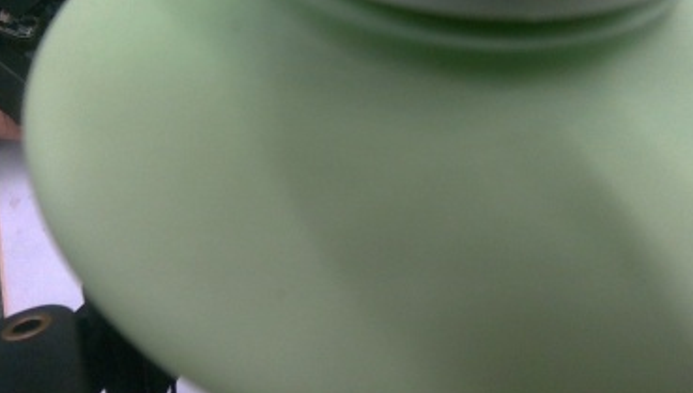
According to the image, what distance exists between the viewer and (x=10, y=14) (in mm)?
213

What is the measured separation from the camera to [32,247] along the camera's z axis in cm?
23.2

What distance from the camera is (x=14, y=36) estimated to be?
21.6 cm

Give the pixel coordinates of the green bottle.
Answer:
[378,230]

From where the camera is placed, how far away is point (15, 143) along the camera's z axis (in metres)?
0.276

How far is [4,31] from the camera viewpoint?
0.213 metres

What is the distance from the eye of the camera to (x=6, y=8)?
0.684ft
